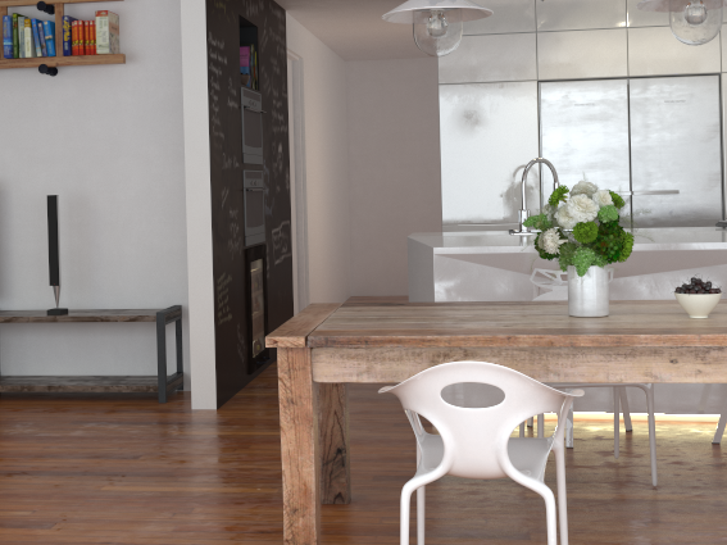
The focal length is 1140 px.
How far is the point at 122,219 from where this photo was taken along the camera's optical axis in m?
6.67

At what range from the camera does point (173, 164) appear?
21.7 feet

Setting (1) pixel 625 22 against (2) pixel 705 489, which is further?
(1) pixel 625 22

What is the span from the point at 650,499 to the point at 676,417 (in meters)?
1.43

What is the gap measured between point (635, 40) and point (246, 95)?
8.15ft

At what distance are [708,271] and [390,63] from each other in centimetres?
698

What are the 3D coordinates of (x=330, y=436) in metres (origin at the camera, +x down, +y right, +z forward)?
(0.61, -0.13, 4.28)

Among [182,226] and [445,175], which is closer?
[182,226]

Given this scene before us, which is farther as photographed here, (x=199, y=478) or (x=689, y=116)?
(x=689, y=116)

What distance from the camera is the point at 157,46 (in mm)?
6563

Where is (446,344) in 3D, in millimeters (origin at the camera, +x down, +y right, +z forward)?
(208, 243, 3376)

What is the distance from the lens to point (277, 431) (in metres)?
5.56

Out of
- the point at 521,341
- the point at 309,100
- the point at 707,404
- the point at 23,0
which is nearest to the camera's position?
the point at 521,341

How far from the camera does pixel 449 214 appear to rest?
7.43 metres

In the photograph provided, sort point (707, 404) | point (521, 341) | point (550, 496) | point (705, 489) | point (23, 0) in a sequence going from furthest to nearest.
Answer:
point (23, 0) > point (707, 404) > point (705, 489) > point (521, 341) > point (550, 496)

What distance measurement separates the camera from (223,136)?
20.8 feet

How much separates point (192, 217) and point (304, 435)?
2804 millimetres

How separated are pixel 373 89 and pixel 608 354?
8.91 m

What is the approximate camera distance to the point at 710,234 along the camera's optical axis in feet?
18.8

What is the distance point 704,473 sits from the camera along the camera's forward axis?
15.3ft

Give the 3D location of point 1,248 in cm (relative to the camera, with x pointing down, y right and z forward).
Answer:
(-14, -218, 676)

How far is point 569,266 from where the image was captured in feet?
12.3

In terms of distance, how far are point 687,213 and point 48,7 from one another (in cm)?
414
